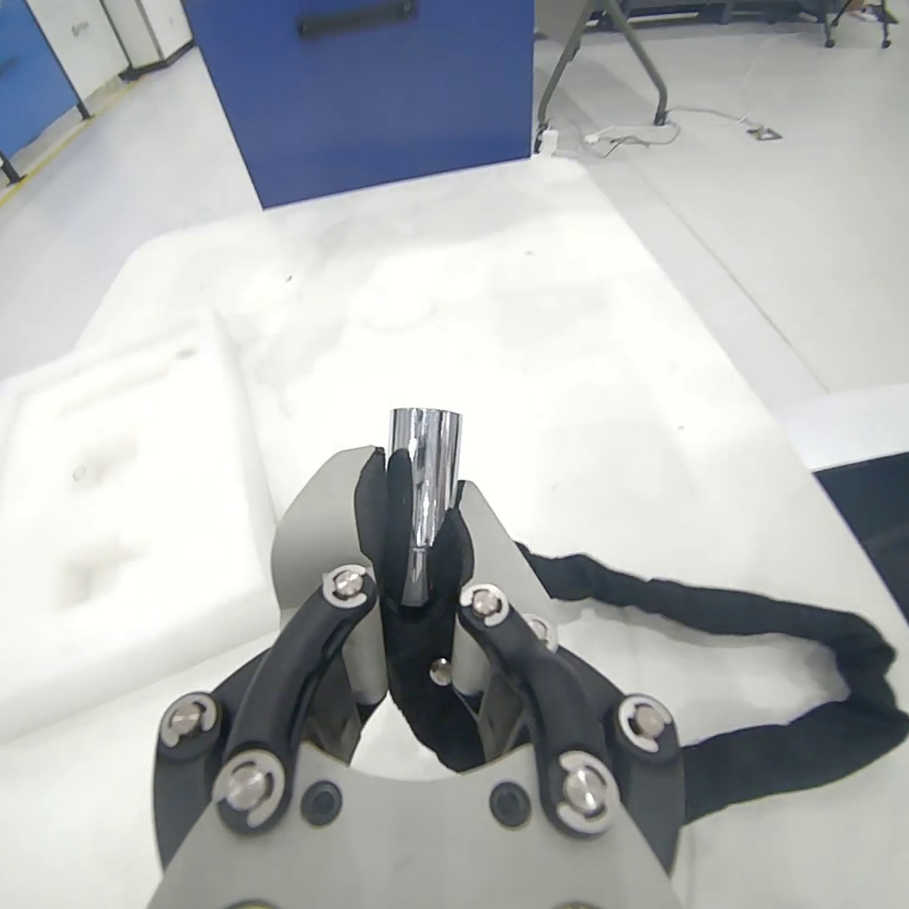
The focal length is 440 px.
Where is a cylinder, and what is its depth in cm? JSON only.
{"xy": [425, 436], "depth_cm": 11.3}
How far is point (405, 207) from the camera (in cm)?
52.5
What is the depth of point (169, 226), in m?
2.045
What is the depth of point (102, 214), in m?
2.304
